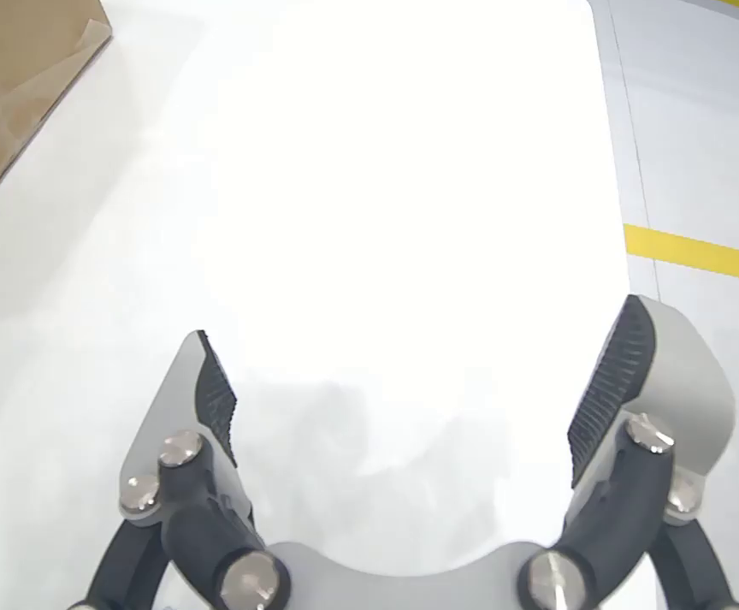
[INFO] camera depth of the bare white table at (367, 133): 260 mm
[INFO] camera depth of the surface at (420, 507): 182 mm
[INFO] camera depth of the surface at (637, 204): 1064 mm
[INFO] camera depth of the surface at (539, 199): 244 mm
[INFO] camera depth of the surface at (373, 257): 226 mm
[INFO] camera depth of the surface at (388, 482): 186 mm
